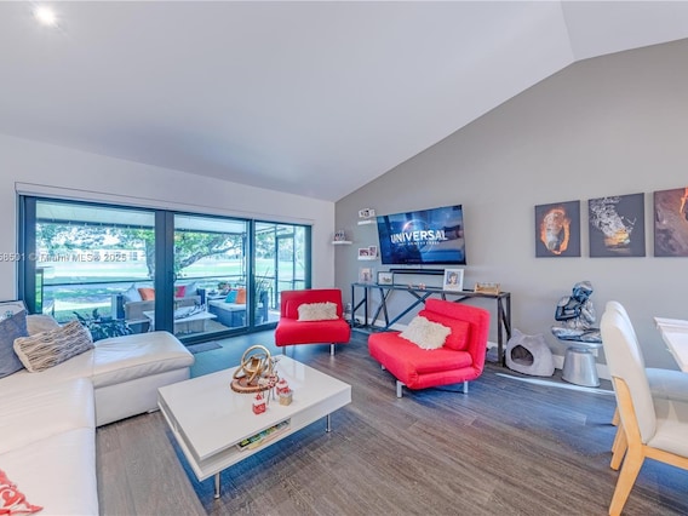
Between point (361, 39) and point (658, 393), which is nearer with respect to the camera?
point (658, 393)

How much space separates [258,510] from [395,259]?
350 cm

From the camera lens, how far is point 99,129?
2.83m

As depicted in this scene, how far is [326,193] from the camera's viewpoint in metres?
5.13

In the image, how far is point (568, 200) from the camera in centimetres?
292

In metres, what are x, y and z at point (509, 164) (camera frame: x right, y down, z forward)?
(2.04, -1.15, 3.32)

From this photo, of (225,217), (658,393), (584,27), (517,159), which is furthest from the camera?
(225,217)

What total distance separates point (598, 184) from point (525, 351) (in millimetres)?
1914

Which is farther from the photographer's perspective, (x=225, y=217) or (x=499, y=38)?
(x=225, y=217)

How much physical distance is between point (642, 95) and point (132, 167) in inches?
213

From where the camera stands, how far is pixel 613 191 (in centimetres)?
265

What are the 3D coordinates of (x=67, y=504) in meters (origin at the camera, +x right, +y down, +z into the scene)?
(-0.94, 0.85, 1.02)

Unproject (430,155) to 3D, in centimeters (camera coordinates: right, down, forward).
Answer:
(130, -152, 409)

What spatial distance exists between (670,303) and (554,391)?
1.31 meters

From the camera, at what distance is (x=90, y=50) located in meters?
2.08

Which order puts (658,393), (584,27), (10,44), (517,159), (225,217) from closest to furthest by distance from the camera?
(658,393) → (10,44) → (584,27) → (517,159) → (225,217)

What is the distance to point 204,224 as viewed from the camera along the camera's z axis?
13.8 ft

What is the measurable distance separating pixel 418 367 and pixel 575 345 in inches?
68.2

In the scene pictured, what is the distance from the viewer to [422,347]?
2.69 metres

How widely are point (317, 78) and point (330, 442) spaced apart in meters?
3.00

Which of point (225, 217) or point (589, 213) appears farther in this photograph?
point (225, 217)

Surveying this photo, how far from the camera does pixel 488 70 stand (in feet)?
9.31

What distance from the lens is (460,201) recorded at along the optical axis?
3.78 meters
